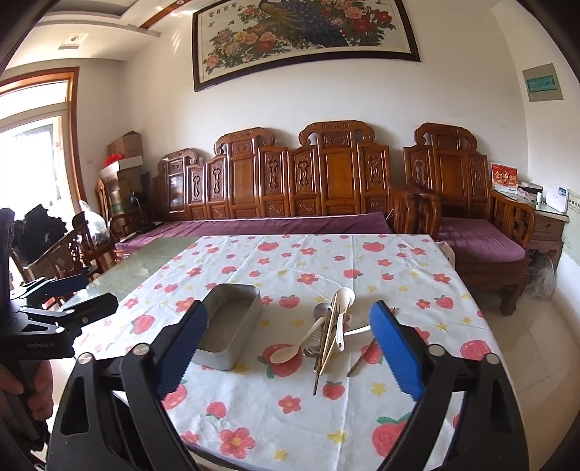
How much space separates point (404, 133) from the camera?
49.14 inches

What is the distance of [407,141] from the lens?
4.146ft

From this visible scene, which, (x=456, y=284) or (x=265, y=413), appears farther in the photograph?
(x=456, y=284)

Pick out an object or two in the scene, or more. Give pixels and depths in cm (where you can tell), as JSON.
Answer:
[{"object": "cream spoon", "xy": [290, 350], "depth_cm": 37.9}, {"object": "tin", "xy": [230, 326]}]

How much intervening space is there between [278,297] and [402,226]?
743 millimetres

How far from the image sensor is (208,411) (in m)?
0.27

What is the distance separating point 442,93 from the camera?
1022 millimetres

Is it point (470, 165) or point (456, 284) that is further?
point (470, 165)

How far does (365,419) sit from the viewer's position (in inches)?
9.27

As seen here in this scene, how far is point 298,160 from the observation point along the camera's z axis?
1476mm

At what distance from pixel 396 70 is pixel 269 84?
938mm

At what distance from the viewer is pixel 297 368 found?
1.140ft

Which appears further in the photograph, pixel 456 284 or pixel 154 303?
pixel 154 303

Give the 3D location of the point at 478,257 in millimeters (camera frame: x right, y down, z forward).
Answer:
(865, 57, 744)

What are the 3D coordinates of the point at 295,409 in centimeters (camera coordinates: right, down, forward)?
(1.0, 25.0, 27.2)

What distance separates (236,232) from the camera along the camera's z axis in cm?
135.8

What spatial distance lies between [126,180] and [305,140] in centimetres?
168.7

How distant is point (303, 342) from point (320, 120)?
4.760 feet
